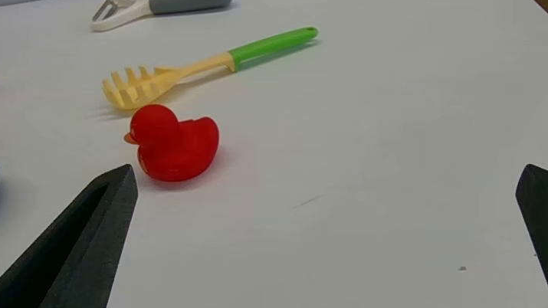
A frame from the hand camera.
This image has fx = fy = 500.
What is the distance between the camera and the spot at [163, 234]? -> roughly 335 millimetres
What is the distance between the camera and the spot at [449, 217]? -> roughly 316 millimetres
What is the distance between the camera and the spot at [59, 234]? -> roughly 101 millimetres
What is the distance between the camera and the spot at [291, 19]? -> roughly 579 millimetres
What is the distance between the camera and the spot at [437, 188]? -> roughly 338 millimetres
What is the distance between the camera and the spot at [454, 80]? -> roughly 442 millimetres
